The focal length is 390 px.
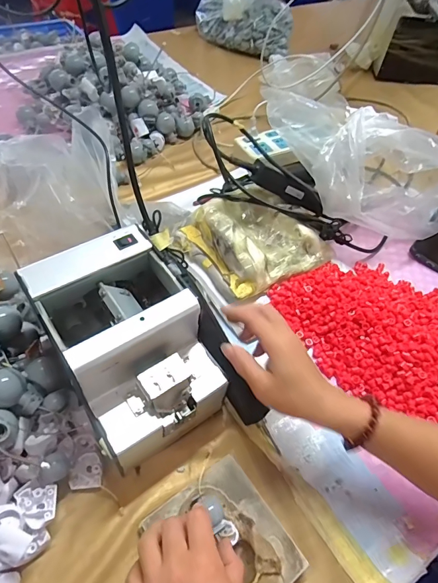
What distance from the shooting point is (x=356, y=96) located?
1.09m

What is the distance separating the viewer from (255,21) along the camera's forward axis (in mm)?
1144

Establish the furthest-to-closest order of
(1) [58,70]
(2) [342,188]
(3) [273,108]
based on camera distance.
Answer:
1. (1) [58,70]
2. (3) [273,108]
3. (2) [342,188]

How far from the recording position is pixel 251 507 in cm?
37.0

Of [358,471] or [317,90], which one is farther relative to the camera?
[317,90]

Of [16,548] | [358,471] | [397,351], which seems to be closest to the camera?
[16,548]

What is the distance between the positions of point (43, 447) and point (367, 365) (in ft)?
1.23

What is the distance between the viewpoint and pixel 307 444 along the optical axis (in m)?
0.43

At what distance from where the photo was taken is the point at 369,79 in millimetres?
1130

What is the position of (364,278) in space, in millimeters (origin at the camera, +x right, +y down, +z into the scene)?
(216, -19, 581)

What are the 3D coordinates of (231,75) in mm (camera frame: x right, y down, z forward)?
(33, -583, 1049)

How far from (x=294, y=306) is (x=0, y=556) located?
1.325 ft

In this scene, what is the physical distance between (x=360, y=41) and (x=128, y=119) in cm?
83.9

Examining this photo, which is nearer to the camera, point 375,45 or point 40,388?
point 40,388

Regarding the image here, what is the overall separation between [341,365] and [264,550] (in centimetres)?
22.8

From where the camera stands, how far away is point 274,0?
1.16 metres

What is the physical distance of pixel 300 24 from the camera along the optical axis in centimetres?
138.5

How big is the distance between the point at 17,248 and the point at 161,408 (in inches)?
13.17

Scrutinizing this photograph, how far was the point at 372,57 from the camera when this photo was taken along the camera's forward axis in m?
1.19

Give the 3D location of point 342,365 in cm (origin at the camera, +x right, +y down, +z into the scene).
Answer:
(15.5, 9.3, 49.1)

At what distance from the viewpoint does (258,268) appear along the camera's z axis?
0.53 meters

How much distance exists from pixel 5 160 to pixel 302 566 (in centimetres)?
57.6

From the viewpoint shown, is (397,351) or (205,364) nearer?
(205,364)
